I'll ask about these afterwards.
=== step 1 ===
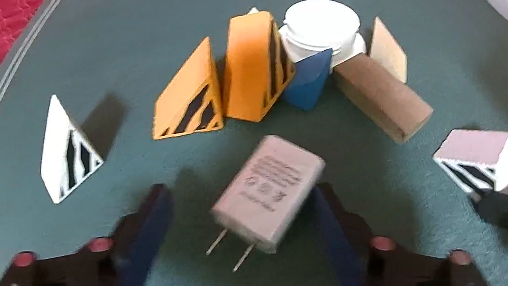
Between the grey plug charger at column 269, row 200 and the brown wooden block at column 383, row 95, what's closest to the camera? the grey plug charger
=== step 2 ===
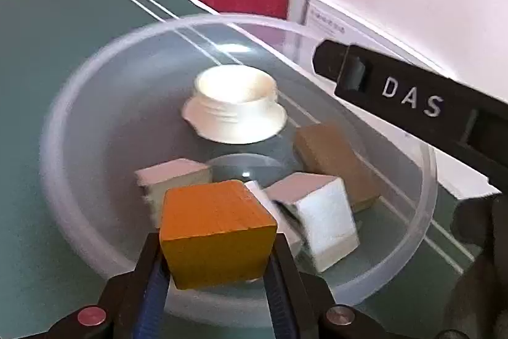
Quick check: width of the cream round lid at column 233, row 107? 6.1 cm
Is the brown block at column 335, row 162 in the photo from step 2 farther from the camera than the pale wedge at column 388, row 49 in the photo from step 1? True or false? true
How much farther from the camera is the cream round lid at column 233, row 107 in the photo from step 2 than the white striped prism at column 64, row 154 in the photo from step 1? 9.6 cm
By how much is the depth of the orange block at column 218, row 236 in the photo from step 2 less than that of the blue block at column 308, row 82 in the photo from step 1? 5.2 cm
